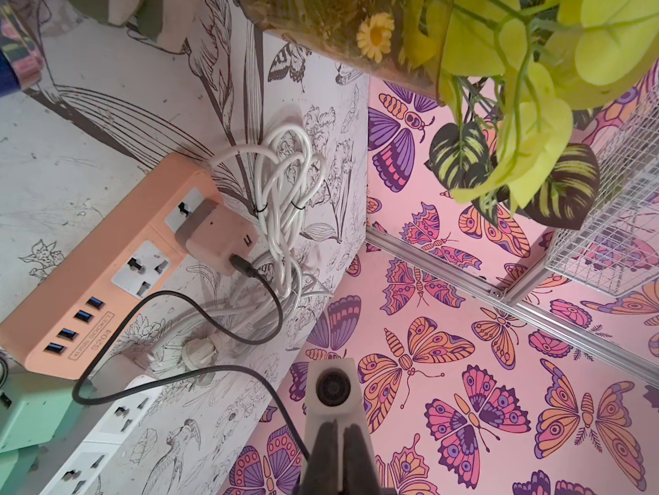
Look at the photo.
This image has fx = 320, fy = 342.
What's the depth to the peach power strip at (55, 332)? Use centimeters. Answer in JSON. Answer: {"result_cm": 18.6}
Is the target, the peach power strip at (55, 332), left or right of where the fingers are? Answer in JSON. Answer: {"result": "left"}
